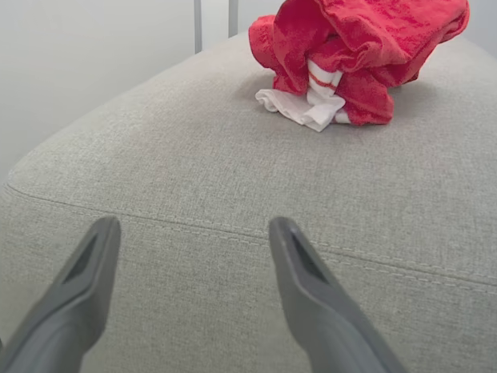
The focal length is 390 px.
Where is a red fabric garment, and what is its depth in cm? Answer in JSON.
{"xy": [358, 38], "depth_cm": 28.1}
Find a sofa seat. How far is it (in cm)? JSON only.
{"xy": [454, 166], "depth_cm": 25.9}
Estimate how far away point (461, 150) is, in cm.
27.4
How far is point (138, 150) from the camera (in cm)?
31.5
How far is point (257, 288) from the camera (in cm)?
23.7
